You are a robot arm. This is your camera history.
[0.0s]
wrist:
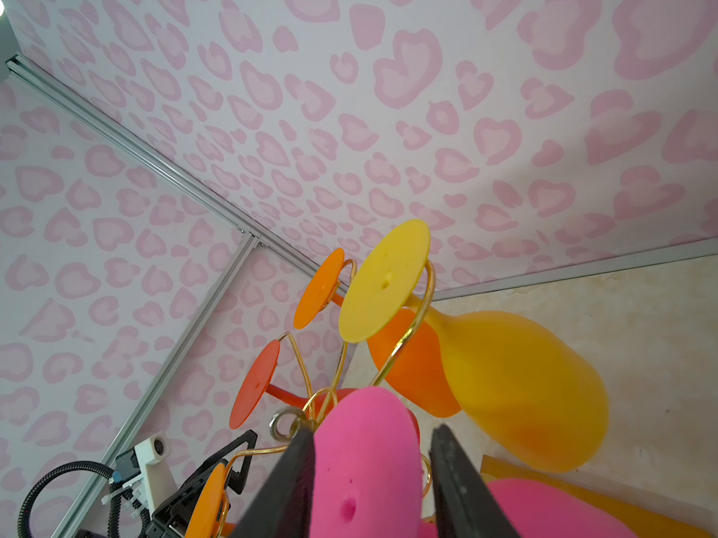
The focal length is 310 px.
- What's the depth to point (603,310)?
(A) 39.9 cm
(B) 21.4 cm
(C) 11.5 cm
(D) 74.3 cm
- (A) 39.9 cm
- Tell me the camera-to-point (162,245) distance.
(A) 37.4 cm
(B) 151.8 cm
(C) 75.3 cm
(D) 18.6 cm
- (C) 75.3 cm
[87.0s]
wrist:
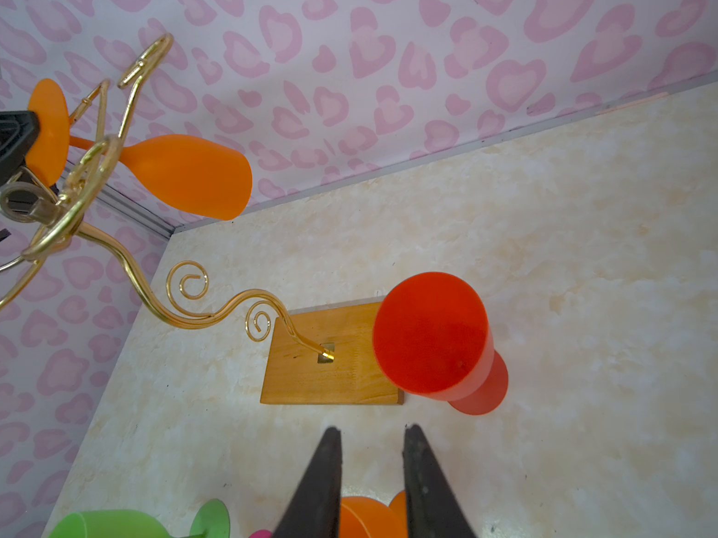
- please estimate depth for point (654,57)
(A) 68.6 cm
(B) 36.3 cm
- (B) 36.3 cm
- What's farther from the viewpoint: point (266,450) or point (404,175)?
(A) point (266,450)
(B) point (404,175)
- (B) point (404,175)
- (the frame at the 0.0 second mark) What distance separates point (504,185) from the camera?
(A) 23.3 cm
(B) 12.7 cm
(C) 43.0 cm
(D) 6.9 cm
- (C) 43.0 cm
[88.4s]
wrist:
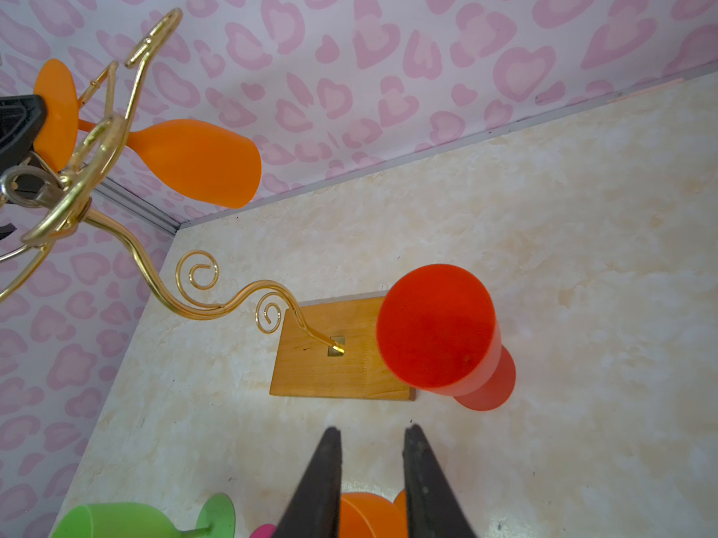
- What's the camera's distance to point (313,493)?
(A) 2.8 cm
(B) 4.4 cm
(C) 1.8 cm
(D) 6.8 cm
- (D) 6.8 cm
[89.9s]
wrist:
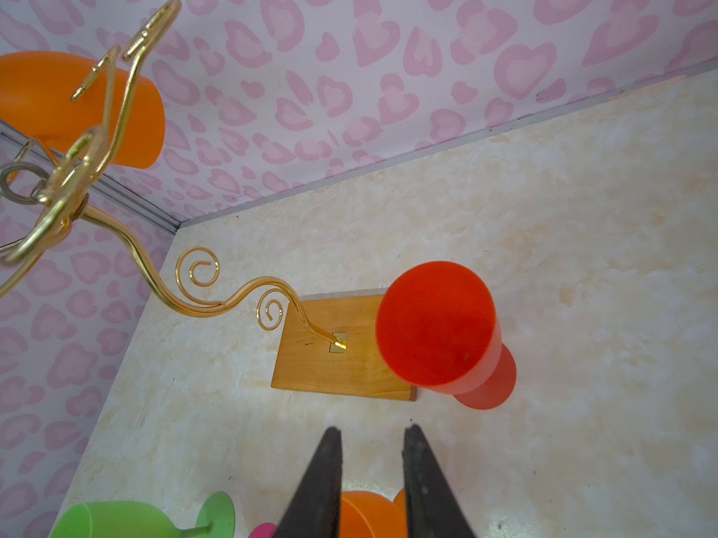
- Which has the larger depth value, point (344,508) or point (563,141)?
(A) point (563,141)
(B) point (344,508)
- (A) point (563,141)
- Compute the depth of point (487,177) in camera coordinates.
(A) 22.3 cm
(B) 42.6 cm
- (B) 42.6 cm
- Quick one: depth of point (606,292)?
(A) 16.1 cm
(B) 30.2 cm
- (B) 30.2 cm
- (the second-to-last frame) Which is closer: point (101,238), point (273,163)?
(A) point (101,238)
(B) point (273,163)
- (B) point (273,163)
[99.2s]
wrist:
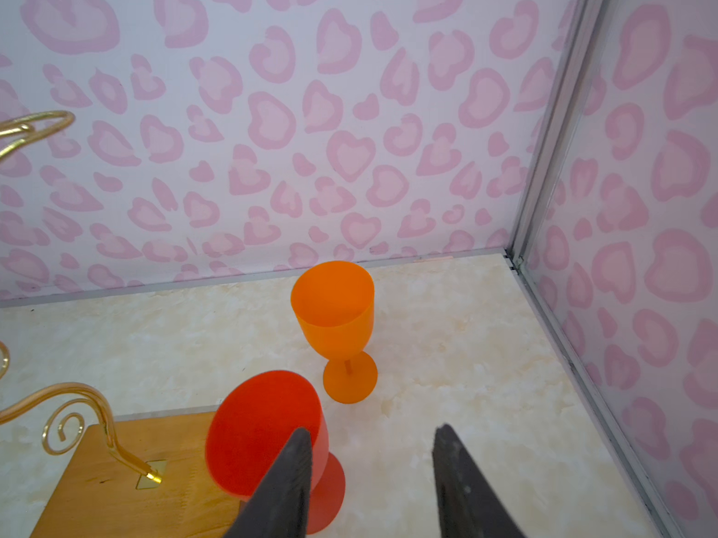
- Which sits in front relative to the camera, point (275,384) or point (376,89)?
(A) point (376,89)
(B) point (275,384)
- (B) point (275,384)
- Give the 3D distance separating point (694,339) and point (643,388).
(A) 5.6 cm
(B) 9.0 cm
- (B) 9.0 cm
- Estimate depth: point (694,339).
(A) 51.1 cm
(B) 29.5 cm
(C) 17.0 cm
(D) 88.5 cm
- (B) 29.5 cm
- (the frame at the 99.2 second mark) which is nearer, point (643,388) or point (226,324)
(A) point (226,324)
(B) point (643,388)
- (B) point (643,388)
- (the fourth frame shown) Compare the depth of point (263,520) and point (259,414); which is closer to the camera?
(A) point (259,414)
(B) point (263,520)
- (B) point (263,520)
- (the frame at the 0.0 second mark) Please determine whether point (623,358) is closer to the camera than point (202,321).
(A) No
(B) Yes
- (B) Yes
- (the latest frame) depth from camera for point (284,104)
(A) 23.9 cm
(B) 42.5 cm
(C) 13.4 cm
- (B) 42.5 cm
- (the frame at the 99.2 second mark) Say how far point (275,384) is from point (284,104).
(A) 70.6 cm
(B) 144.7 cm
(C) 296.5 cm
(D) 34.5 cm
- (D) 34.5 cm
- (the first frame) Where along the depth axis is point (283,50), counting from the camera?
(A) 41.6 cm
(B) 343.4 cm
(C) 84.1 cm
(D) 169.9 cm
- (A) 41.6 cm
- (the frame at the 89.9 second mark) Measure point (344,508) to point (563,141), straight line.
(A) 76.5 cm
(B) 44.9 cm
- (B) 44.9 cm
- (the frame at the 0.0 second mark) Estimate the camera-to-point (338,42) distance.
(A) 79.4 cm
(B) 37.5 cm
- (B) 37.5 cm
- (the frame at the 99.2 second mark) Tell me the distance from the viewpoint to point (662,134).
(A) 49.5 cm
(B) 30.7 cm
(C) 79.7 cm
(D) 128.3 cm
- (B) 30.7 cm
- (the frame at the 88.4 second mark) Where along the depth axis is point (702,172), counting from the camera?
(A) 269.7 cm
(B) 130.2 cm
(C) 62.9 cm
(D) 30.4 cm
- (D) 30.4 cm
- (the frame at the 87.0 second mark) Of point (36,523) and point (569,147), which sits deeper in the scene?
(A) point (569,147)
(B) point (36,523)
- (B) point (36,523)
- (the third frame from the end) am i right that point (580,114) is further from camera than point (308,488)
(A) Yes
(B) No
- (A) Yes
